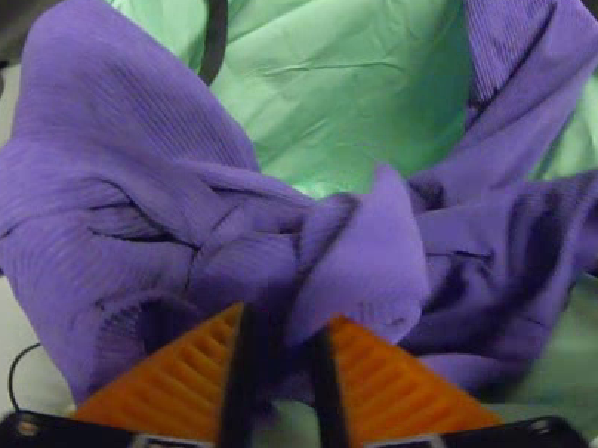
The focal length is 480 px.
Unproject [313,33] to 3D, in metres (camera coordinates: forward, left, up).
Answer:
(0.332, -0.011, 0.163)

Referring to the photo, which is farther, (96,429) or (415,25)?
(415,25)

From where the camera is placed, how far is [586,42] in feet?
0.759

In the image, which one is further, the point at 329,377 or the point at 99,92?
the point at 99,92

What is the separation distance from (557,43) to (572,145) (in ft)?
0.314

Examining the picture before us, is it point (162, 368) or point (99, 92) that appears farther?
point (99, 92)

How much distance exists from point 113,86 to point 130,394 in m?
0.129

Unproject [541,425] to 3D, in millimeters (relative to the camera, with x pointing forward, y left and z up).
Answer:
(83, -50, -52)

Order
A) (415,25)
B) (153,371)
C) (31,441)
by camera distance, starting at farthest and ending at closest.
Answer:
(415,25), (153,371), (31,441)

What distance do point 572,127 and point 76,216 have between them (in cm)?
31.5

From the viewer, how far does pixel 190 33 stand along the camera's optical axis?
0.266 meters

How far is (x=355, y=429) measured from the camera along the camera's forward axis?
9.7 cm

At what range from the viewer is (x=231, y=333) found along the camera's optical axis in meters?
0.135

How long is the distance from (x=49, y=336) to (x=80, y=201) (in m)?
0.058

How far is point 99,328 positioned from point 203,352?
0.159 ft

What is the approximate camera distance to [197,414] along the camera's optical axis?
0.325 feet

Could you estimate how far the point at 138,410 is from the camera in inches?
3.88

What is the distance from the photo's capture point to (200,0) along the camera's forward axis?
0.844 feet

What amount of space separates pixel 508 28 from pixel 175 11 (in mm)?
204

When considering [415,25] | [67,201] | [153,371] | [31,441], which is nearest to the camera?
[31,441]

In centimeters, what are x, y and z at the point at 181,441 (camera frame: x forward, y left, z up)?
(8.4, 2.2, -5.1)

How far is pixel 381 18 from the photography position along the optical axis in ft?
1.051

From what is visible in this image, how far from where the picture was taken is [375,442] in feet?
0.283
